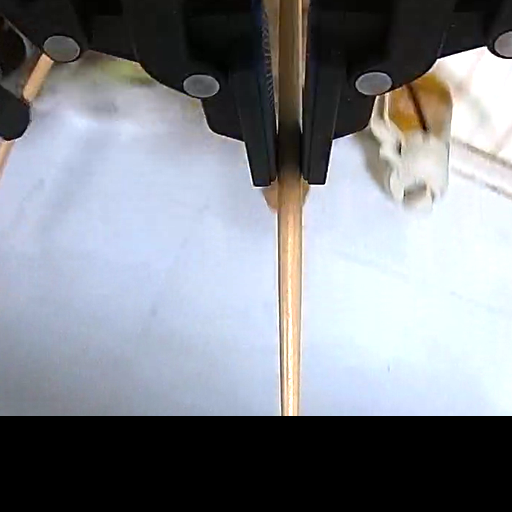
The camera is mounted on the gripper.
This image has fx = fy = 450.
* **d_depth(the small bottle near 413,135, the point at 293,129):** 0.272 m
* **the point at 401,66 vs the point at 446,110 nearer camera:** the point at 401,66
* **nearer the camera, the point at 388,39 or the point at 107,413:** the point at 388,39
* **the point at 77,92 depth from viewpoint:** 0.459 m
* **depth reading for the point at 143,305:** 0.334 m
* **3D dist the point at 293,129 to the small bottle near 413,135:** 0.307 m
